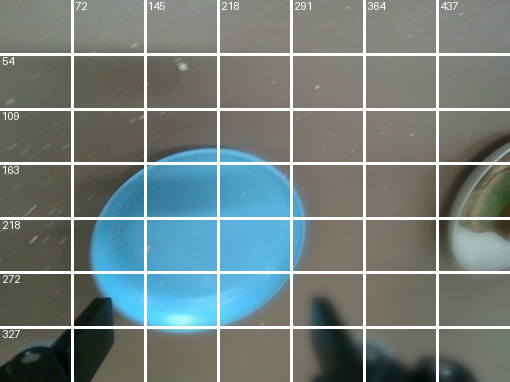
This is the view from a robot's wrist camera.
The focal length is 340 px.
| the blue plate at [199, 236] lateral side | left |
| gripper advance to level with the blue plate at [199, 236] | 162mm |
